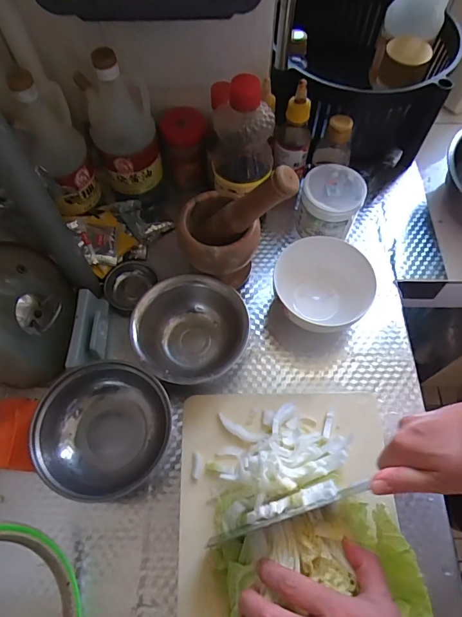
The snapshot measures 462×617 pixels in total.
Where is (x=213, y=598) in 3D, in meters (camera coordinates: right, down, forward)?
(-0.018, 0.298, 0.421)

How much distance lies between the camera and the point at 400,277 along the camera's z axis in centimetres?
59.2

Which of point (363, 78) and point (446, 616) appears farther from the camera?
point (363, 78)

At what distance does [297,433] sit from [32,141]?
46.5 cm

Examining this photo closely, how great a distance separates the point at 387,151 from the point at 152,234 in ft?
1.338

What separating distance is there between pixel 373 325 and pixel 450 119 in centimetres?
46.0

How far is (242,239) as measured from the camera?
48.4cm

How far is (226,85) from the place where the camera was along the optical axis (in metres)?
0.528

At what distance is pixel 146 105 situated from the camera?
0.552 m

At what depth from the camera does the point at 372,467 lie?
46.6cm

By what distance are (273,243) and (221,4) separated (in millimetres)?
298

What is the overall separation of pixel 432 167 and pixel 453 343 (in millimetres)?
532

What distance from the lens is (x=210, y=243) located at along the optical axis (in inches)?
19.27

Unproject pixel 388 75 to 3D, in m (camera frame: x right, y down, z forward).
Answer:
(0.231, -0.343, 0.603)

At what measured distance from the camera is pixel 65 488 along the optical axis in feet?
1.366

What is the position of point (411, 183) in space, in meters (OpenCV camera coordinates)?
(0.296, -0.204, 0.672)

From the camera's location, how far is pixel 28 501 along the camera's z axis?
46.8cm

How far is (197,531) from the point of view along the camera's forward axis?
446mm

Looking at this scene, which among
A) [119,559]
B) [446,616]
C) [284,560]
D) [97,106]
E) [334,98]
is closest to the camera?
[284,560]

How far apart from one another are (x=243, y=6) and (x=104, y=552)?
2.745 feet

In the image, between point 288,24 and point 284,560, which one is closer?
point 284,560

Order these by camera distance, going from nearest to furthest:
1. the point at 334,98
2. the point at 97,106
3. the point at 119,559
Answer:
the point at 97,106 < the point at 334,98 < the point at 119,559

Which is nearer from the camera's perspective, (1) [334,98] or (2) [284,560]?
(2) [284,560]
